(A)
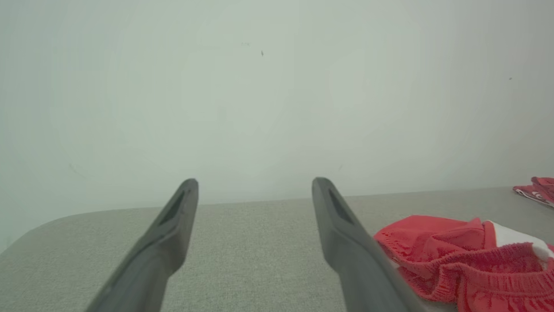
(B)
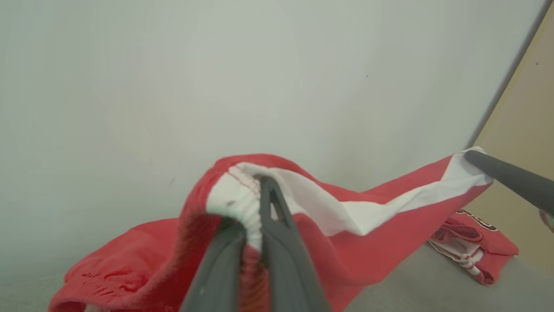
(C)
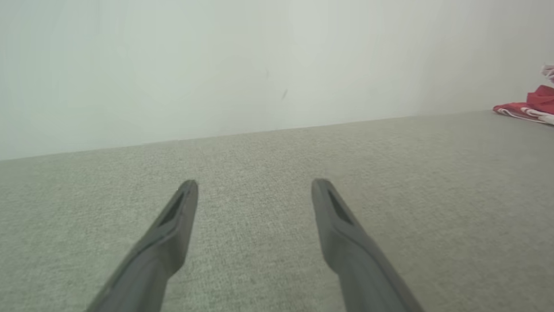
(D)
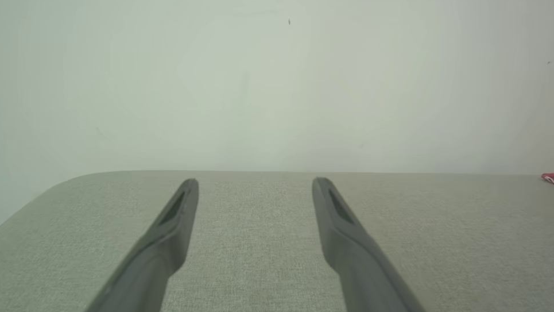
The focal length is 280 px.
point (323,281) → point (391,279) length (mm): 204
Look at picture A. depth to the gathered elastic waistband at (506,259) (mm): 242
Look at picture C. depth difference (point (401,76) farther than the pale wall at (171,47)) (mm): 160
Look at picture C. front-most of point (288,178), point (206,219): point (206,219)
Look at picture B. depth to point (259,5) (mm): 384
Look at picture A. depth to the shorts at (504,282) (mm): 224
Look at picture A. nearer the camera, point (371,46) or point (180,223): point (180,223)
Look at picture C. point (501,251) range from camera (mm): 159
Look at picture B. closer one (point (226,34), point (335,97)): point (226,34)
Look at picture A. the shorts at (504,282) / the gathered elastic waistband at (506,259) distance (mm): 27
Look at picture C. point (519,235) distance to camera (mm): 172
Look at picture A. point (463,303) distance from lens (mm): 247
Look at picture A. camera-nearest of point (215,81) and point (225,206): point (225,206)
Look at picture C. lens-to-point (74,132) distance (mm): 404
